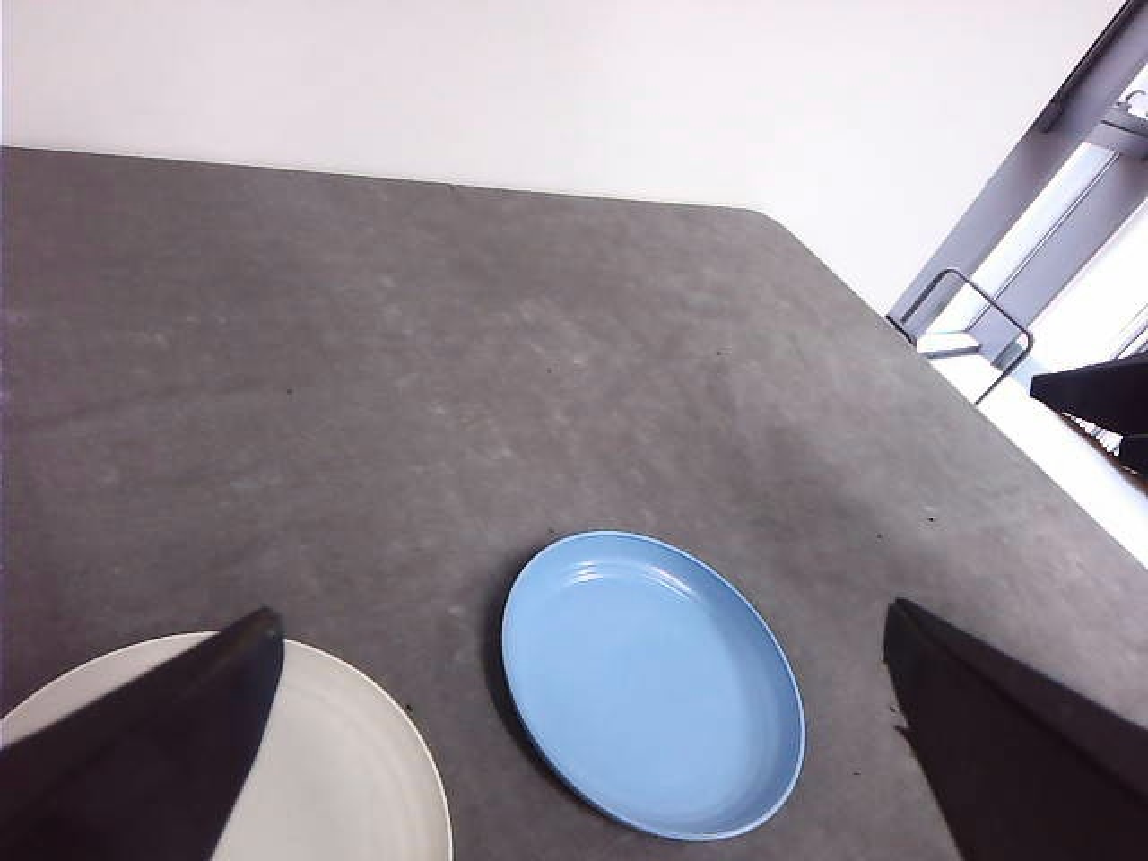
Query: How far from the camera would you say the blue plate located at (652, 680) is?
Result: Roughly 50 centimetres from the viewpoint.
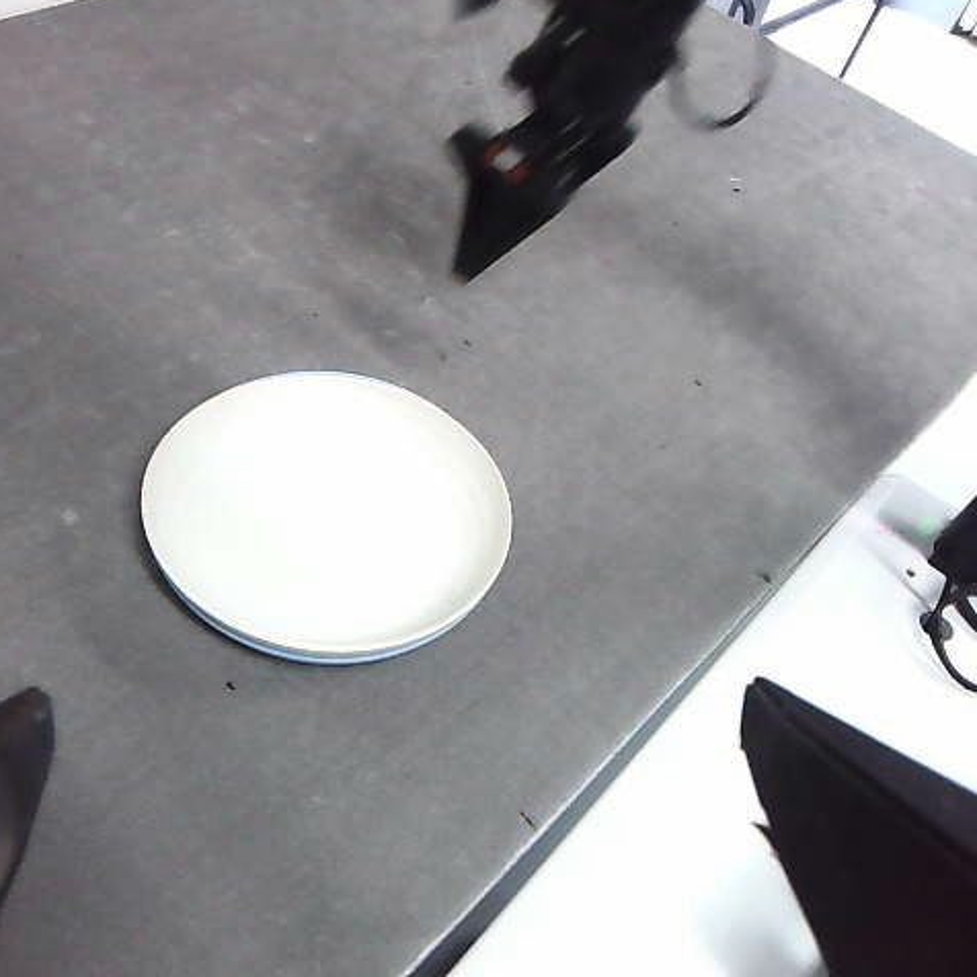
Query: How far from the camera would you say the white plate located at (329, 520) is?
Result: Roughly 53 centimetres from the viewpoint.
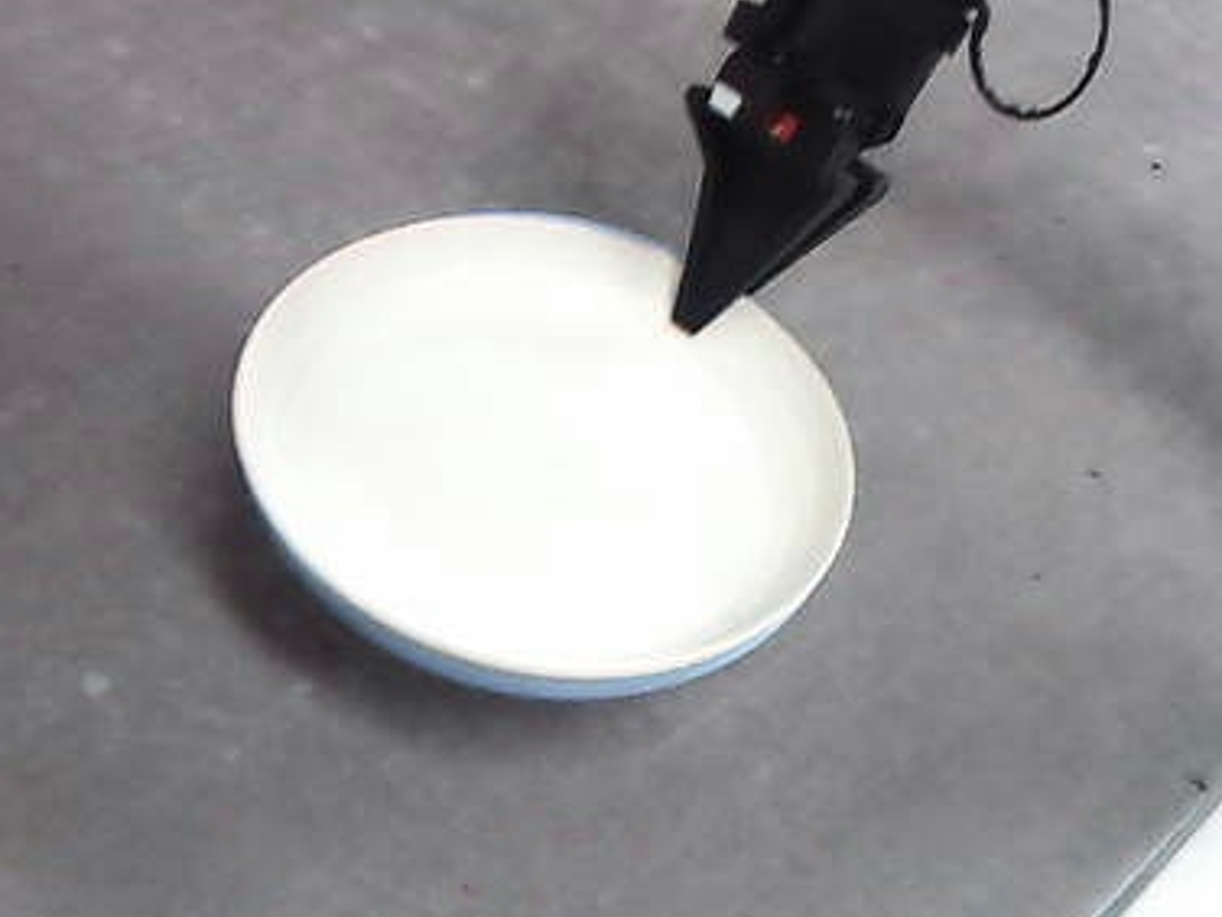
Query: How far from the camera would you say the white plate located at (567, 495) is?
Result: Roughly 53 centimetres from the viewpoint.
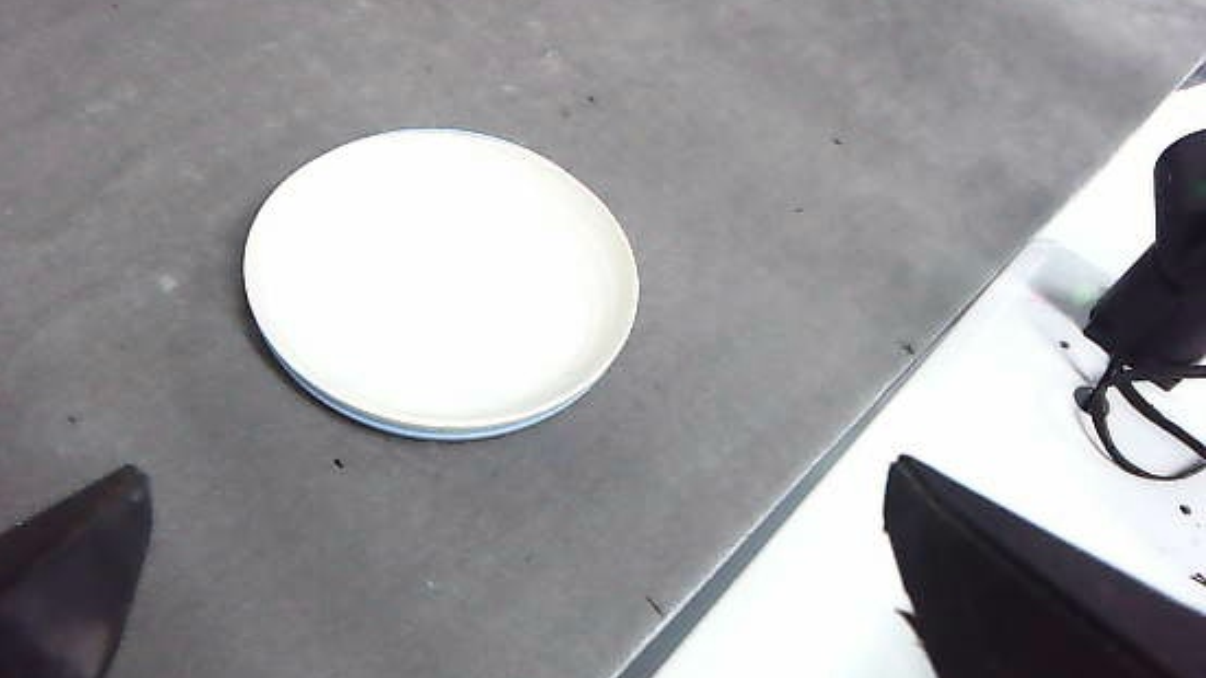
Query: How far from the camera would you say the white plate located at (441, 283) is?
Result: Roughly 53 centimetres from the viewpoint.
